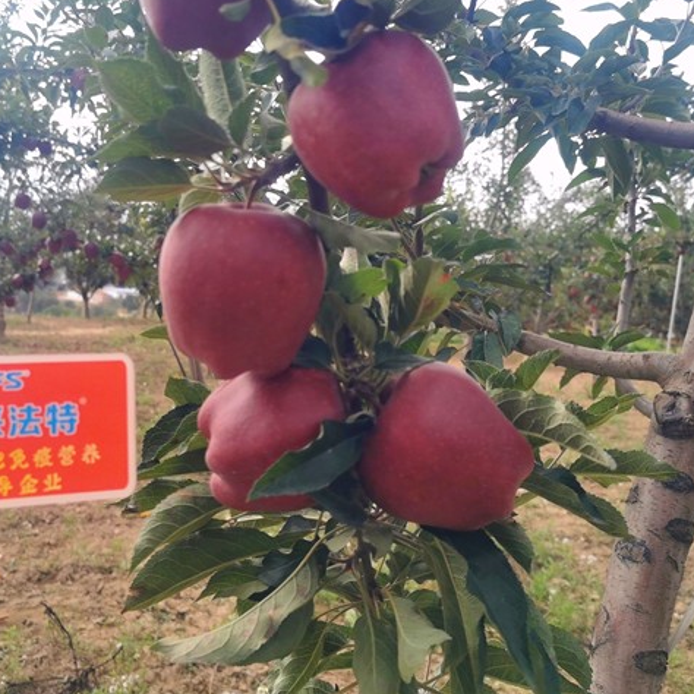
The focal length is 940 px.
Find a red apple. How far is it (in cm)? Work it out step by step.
Pixel: (379, 125)
Edges: (365, 213), (396, 31)
Apparent span = sqrt((396 - 365)^2 + (213 - 31)^2) = 185 px
Physical span: about 8.5 cm
Depth = focal length * physical span / apparent span = 940 * 8.5 / 185 = 43.2 cm
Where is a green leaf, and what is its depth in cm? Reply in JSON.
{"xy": [508, 614], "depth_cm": 49.8}
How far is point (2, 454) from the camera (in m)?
0.526
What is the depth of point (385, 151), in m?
0.426
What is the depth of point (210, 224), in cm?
45.3
